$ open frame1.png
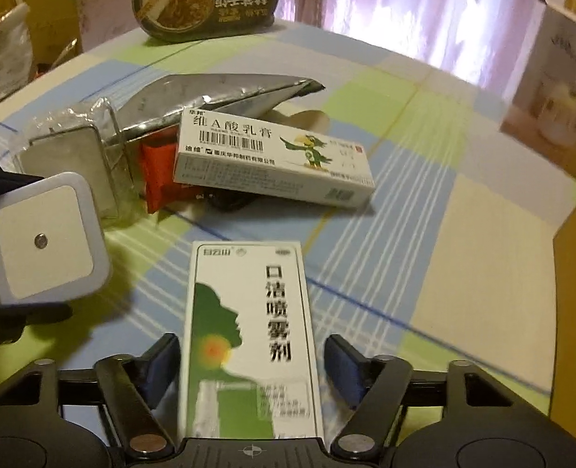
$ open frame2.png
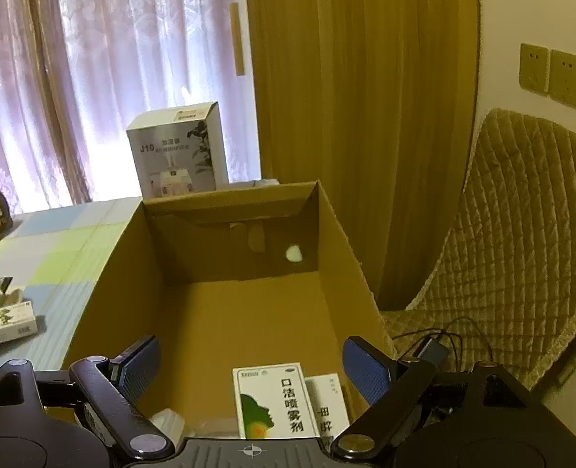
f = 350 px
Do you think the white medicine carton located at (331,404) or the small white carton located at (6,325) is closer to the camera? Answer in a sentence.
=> Checking the white medicine carton located at (331,404) against the small white carton located at (6,325), the one with less depth is the white medicine carton.
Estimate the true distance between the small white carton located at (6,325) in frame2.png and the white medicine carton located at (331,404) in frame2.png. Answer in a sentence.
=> The estimated distance from the white medicine carton located at (331,404) in frame2.png to the small white carton located at (6,325) in frame2.png is 398 mm.
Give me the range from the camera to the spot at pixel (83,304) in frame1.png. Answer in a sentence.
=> Along the camera's viewing axis, the spot at pixel (83,304) in frame1.png is 169 mm out.
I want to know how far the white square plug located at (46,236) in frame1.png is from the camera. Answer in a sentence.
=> Measured from the camera, the white square plug located at (46,236) in frame1.png is 141 mm away.
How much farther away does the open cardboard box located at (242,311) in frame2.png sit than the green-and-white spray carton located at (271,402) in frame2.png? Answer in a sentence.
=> The difference in camera distance, the open cardboard box located at (242,311) in frame2.png minus the green-and-white spray carton located at (271,402) in frame2.png, is 167 mm.
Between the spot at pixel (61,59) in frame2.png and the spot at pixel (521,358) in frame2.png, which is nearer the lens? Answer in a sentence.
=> Between the spot at pixel (521,358) in frame2.png and the spot at pixel (61,59) in frame2.png, the one closer to the camera is the spot at pixel (521,358) in frame2.png.
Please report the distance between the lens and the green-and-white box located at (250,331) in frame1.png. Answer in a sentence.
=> The distance between the lens and the green-and-white box located at (250,331) in frame1.png is 128 mm.
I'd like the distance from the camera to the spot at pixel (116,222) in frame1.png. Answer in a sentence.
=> Looking through the camera, the spot at pixel (116,222) in frame1.png is about 209 mm away.
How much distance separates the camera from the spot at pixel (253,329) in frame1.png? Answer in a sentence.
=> The camera is separated from the spot at pixel (253,329) in frame1.png by 128 mm.
